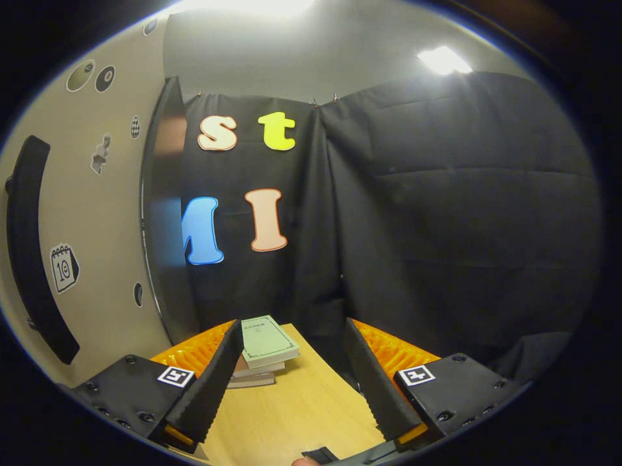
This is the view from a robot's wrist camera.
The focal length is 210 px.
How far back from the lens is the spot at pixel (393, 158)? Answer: Roughly 27.4 inches.
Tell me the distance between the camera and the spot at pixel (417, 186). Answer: Roughly 25.4 inches.
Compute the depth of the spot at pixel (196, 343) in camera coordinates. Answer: Roughly 3.7 inches.
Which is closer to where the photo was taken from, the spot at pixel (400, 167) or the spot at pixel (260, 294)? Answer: The spot at pixel (400, 167).
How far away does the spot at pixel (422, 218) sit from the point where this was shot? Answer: Roughly 25.3 inches.
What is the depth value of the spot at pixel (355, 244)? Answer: Roughly 32.4 inches.
